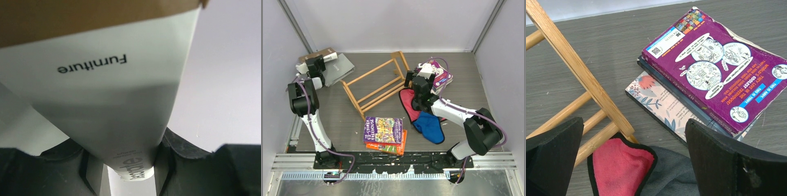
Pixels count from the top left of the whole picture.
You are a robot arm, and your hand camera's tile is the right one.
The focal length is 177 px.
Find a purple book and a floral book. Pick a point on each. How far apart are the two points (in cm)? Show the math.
Purple book: at (718, 69), depth ≈ 26.8 cm
Floral book: at (657, 102), depth ≈ 30.4 cm
Offset across the image ≈ 10.3 cm
Depth offset = 30.4 - 26.8 = 3.6 cm
Straight-line distance = sqrt(offset across the image^2 + depth offset^2) = sqrt(10.3^2 + 3.6^2) = 10.9 cm
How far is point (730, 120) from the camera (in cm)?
23.5
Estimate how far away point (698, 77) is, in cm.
26.8
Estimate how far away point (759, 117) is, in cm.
29.8
